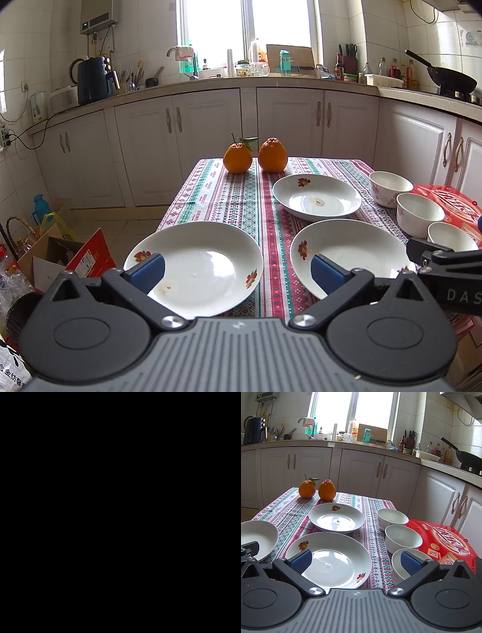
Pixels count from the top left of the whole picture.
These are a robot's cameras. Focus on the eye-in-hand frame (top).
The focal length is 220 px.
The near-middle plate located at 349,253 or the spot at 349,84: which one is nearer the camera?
near-middle plate located at 349,253

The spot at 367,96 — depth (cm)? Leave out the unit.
105.1

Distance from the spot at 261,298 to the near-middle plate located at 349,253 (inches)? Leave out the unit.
6.1

